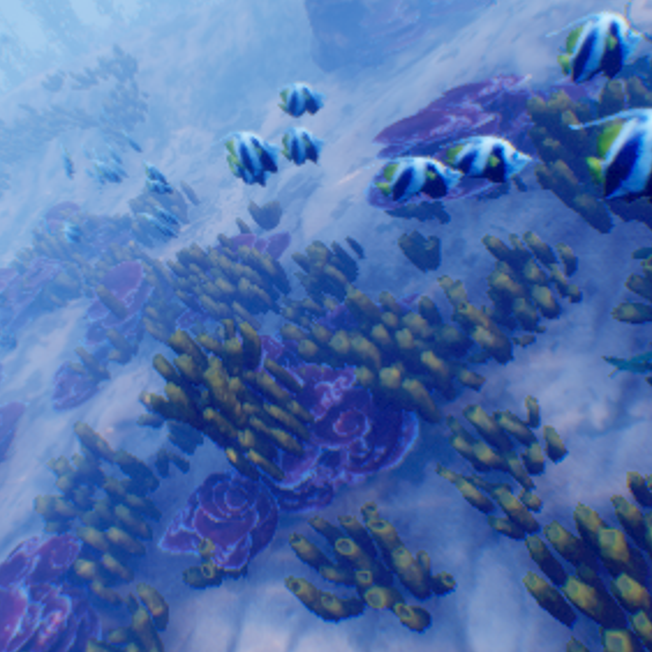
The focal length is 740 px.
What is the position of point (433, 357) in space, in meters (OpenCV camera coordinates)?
(0.87, 0.22, 6.54)

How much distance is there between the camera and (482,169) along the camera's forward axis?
4.78 m

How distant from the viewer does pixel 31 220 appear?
59.1 feet

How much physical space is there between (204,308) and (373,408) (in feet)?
11.6

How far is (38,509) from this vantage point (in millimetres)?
8791

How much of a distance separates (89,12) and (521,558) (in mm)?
49765

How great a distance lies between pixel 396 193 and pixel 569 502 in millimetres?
2551

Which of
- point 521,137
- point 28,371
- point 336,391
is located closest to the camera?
point 336,391

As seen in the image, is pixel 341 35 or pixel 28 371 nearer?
pixel 28 371

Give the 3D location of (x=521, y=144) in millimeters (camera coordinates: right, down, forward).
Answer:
(1944, -1882, 7620)

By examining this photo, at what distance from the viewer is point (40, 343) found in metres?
12.7

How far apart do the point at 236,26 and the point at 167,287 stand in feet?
29.4

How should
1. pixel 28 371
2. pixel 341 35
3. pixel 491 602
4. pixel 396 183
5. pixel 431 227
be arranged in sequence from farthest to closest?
pixel 341 35 > pixel 28 371 > pixel 431 227 > pixel 491 602 > pixel 396 183

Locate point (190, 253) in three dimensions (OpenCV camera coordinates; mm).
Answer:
(-1776, -975, 9409)

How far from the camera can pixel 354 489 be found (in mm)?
6901

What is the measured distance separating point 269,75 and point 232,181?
160 inches

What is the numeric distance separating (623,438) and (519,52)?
17.2 ft

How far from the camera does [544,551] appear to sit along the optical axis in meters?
5.20

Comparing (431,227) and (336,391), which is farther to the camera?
(431,227)

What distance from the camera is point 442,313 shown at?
739 cm

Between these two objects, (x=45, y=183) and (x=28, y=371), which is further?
(x=45, y=183)

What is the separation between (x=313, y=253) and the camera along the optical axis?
8.26 metres

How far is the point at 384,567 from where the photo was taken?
6246 millimetres
